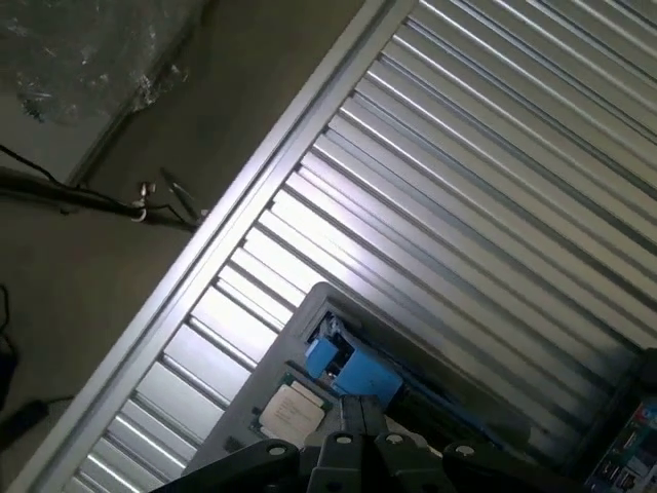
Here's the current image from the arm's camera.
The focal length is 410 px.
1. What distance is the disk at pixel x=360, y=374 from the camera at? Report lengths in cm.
Around 18 cm
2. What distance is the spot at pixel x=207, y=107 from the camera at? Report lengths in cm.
Around 119 cm
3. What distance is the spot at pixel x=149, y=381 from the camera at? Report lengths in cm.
Around 34 cm
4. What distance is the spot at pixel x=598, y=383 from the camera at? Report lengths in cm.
Around 33 cm
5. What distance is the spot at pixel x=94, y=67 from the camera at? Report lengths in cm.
Around 102 cm
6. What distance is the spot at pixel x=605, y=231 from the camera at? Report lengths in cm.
Around 34 cm
